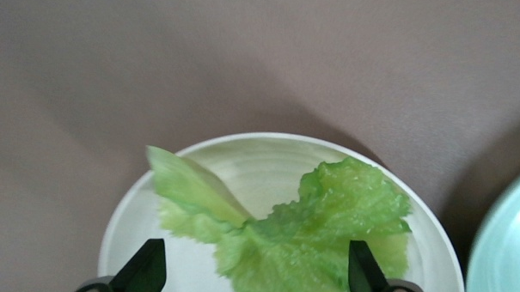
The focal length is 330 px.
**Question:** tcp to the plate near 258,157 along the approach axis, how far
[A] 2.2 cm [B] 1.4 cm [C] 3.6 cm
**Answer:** [C]

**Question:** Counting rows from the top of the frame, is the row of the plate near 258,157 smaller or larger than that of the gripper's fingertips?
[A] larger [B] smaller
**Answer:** [B]

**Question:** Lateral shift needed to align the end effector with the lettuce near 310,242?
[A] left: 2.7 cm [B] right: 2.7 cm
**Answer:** [B]

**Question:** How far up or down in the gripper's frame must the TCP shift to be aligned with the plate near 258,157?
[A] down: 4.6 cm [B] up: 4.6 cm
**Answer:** [B]

